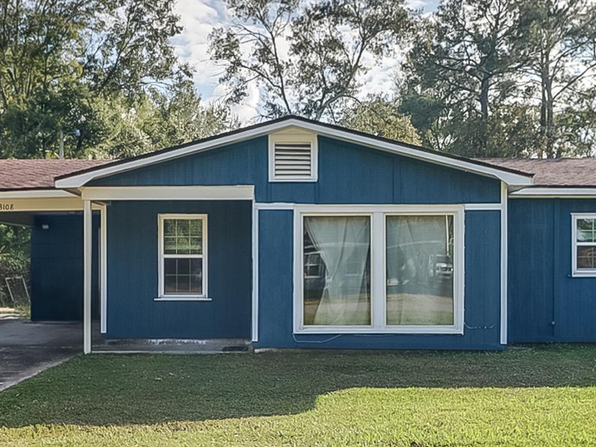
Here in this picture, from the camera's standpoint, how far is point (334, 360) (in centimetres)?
951

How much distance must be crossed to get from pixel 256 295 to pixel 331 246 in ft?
4.78

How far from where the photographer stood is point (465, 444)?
523 cm

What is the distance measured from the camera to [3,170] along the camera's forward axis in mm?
12975

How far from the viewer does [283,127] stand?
403 inches

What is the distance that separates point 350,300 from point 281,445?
5199 mm

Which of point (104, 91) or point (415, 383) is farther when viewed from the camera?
point (104, 91)

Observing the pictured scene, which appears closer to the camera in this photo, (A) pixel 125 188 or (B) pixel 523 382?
(B) pixel 523 382

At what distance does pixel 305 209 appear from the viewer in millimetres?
10249

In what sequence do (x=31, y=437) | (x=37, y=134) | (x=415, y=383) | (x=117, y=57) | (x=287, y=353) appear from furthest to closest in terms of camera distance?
1. (x=117, y=57)
2. (x=37, y=134)
3. (x=287, y=353)
4. (x=415, y=383)
5. (x=31, y=437)

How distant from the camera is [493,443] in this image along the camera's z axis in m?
5.27

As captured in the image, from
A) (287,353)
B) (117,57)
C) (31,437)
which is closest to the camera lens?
(31,437)

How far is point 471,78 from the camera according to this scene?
35.1m

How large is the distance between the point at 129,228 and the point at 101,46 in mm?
22174

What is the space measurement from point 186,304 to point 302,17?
25.7 meters

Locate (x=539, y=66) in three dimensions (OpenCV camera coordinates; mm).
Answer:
(12785, -8188, 34917)

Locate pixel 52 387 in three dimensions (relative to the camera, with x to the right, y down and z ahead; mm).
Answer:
(-3045, 2046, 7633)

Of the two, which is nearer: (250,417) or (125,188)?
(250,417)

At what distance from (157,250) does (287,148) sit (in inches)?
123

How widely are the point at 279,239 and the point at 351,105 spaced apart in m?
24.9

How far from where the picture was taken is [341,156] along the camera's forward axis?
10.4 metres

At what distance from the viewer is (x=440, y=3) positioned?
3558cm

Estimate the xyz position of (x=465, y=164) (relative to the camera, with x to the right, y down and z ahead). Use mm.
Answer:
(2604, -882, 10076)
